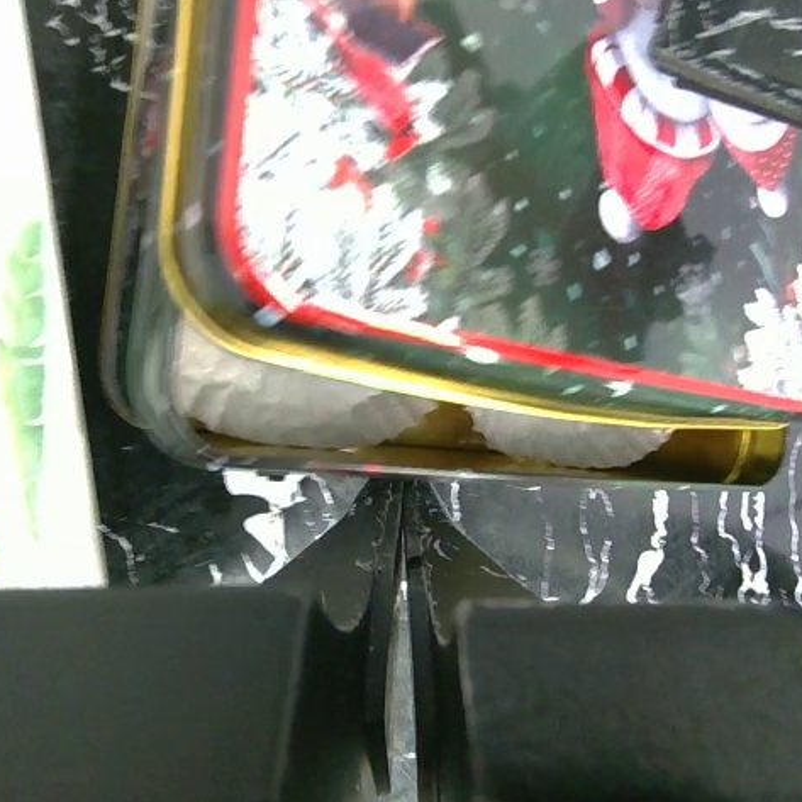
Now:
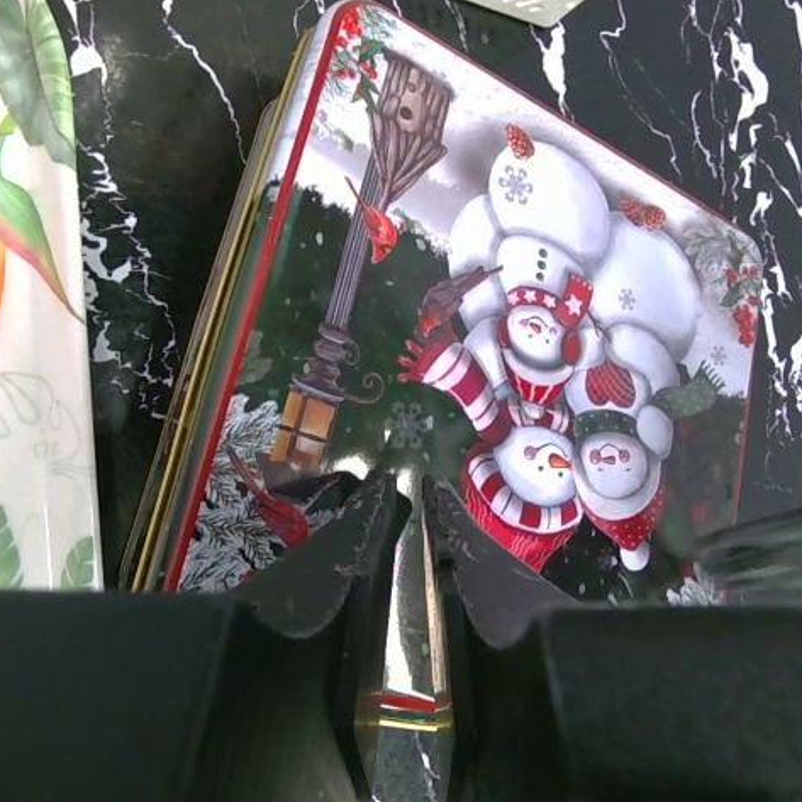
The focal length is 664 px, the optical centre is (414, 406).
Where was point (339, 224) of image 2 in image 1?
out of view
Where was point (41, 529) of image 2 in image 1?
out of view
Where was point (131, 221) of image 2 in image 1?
out of view
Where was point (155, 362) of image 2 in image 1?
[111, 6]
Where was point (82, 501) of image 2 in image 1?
[19, 166]
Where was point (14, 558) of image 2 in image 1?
out of view
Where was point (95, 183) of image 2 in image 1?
out of view
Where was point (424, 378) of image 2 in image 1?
out of view
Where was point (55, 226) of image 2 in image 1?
out of view
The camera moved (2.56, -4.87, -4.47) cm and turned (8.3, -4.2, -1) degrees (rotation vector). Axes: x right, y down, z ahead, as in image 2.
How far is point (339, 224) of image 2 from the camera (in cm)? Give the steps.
In image 1: out of view, so can't triangulate
Depth: about 15.5 cm
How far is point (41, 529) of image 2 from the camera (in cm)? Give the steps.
In image 1: out of view, so can't triangulate
Depth: about 17.2 cm
